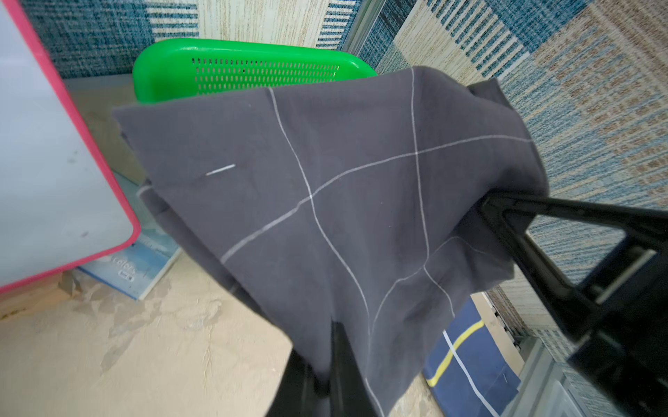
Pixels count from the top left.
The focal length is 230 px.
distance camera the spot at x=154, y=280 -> The distance between the lens and the spot at x=154, y=280 is 26.3 cm.
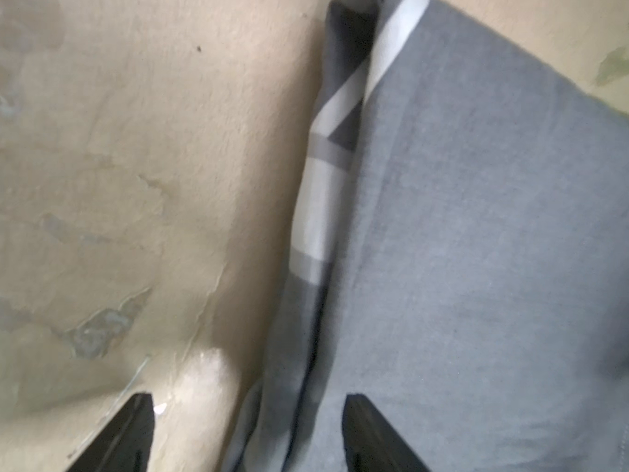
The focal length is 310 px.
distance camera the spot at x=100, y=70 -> The distance between the lens and the spot at x=100, y=70 is 7.3 cm.
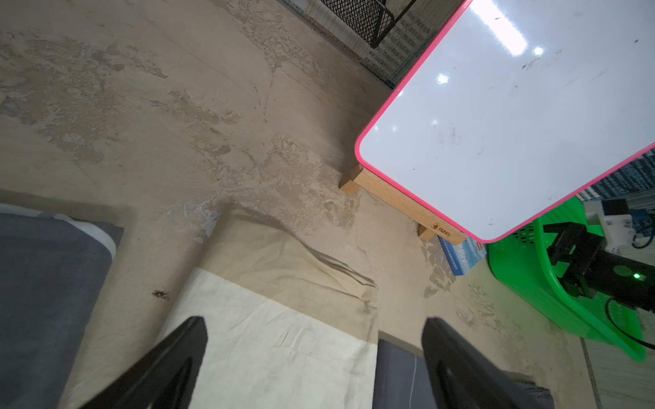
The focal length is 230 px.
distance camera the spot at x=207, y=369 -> The distance between the lens and the spot at x=207, y=369 is 18.2 cm.
